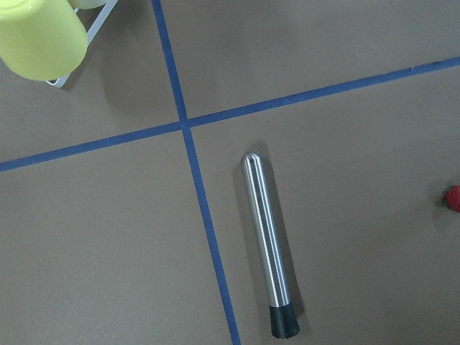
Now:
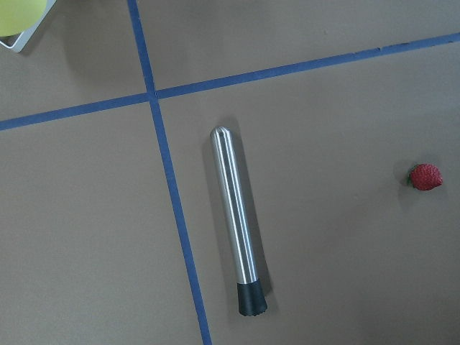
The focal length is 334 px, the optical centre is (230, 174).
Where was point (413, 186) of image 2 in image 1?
[448, 208]
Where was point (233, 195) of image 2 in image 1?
[264, 219]
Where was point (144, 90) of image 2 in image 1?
[177, 119]
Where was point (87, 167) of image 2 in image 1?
[124, 193]
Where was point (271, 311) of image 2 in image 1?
[303, 333]
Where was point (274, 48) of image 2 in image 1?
[302, 73]
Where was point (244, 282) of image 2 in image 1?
[277, 306]
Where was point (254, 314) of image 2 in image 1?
[287, 337]
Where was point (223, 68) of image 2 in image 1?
[253, 95]
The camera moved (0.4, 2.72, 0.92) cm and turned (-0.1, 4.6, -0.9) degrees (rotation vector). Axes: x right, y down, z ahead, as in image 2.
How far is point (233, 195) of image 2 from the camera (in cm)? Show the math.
Same point in image 1: (264, 219)
Lens distortion: small
Corrected for the turn = (264, 219) rotated by (0.1, -4.6, 0.9) degrees = (236, 219)
Parallax in y = 219 - 195 = 24 px
Pixels from centre = 219 - 174 = 45 px
Depth = (focal length × move down - pixels from centre × move ahead) / parallax = (334 × 2.72 - 45 × 0.92) / 24 = (908.48 - 41.4) / 24 = 867.08 / 24 = 36.1 cm
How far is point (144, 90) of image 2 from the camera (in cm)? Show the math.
Same point in image 1: (177, 119)
Lens distortion: small
Corrected for the turn = (177, 119) rotated by (0.1, -4.6, 0.9) degrees = (150, 116)
Parallax in y = 116 - 90 = 26 px
Pixels from centre = 116 - 174 = -58 px
Depth = (focal length × move down - pixels from centre × move ahead) / parallax = (334 × 2.72 - (-58) × 0.92) / 26 = (908.48 - (-53.36)) / 26 = 961.84 / 26 = 37.0 cm
